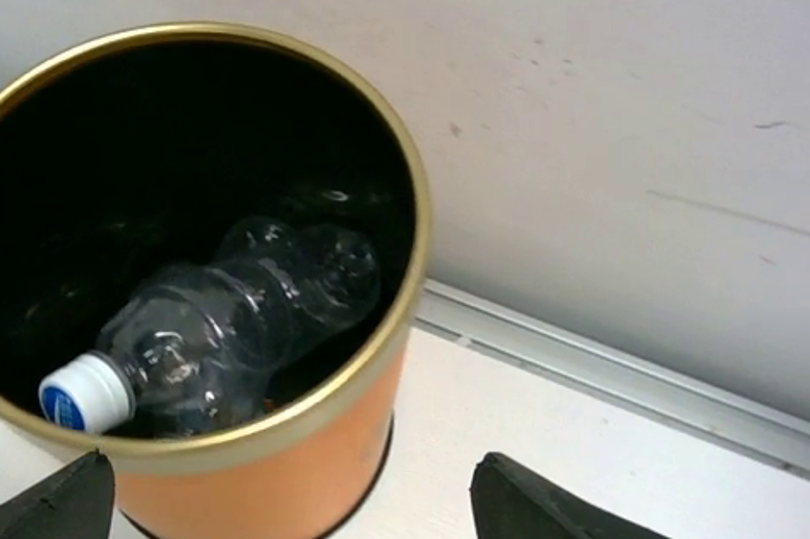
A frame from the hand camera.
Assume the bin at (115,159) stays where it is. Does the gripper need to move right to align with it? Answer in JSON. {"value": false}
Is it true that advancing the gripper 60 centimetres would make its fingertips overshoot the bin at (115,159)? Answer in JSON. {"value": true}
